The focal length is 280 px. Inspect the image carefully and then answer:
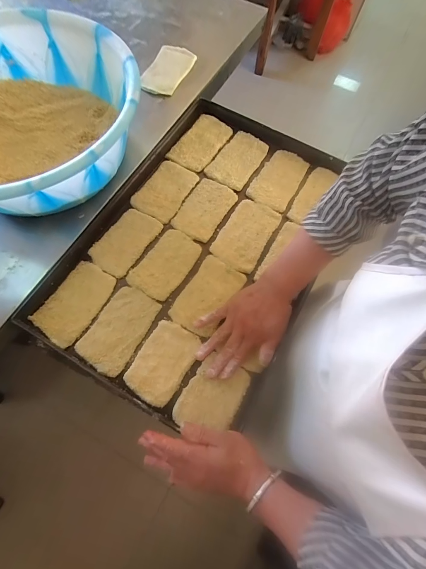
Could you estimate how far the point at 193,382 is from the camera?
468mm

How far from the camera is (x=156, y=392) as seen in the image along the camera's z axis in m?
0.46

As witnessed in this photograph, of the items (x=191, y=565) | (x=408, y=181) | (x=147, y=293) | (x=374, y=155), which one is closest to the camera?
(x=408, y=181)

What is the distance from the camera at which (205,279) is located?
0.53 meters

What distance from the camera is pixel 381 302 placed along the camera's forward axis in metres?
0.27

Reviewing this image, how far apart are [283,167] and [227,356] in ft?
1.39

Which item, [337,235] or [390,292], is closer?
[390,292]

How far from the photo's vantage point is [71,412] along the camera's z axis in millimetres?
1336

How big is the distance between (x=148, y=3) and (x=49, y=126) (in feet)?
1.55

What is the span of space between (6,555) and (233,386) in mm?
1365

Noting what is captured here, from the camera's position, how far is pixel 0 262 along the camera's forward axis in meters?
0.48

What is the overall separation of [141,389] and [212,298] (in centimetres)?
19.5

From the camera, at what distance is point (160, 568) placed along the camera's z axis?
124.4 centimetres

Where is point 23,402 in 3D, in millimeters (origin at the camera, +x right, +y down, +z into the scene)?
(-822, 511, 1203)

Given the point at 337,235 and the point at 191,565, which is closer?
the point at 337,235

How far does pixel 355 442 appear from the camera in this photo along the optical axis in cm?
24.5

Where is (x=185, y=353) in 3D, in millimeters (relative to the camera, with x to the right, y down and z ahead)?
(-48, 118, 480)

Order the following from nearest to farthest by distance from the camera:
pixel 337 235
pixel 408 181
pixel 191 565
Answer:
pixel 408 181
pixel 337 235
pixel 191 565

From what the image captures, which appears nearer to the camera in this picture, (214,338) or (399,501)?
(399,501)

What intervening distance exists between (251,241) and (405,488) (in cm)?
42.5

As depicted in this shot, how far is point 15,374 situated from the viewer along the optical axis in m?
1.18

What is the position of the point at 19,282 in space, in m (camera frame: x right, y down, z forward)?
(-0.337, -0.004, 0.481)

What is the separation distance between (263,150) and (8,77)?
543 millimetres
